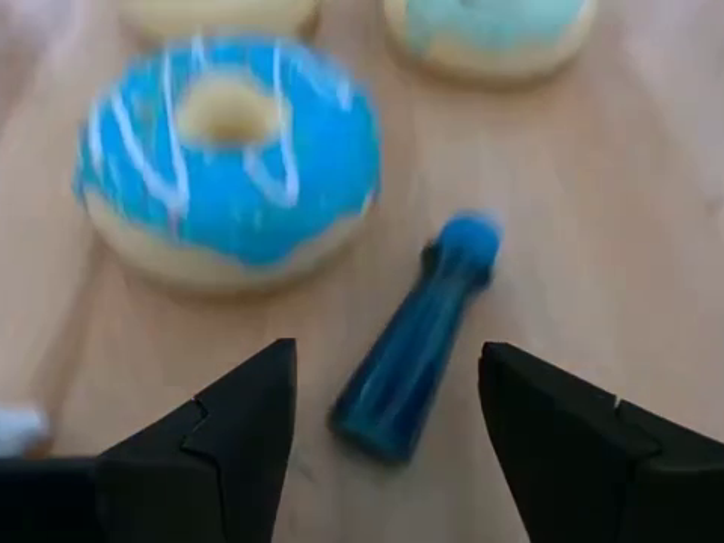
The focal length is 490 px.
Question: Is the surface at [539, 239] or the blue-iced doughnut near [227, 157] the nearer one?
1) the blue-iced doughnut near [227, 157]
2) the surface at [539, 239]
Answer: 1

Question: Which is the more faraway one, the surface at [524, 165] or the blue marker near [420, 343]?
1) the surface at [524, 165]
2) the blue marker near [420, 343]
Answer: 1

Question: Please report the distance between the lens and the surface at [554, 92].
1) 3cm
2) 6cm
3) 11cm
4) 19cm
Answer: 4

